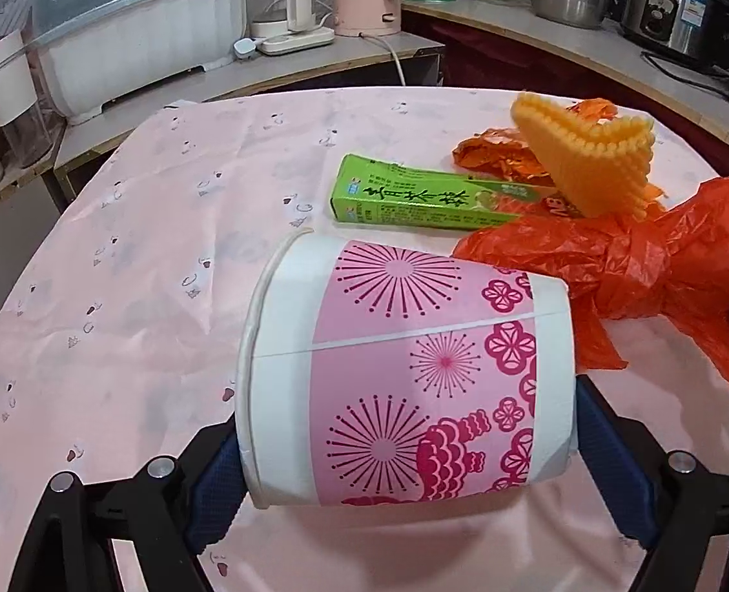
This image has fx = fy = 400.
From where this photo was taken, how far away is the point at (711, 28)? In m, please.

0.420 meters from the camera.

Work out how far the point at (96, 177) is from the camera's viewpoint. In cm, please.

The point at (96, 177) sits about 33.8 centimeters away.

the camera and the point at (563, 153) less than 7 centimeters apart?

no

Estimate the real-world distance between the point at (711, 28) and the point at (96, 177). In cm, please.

I get 105.7 centimeters.

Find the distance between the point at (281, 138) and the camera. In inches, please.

Maybe 13.3 inches.

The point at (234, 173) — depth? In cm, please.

Roughly 30.2 centimeters from the viewpoint.

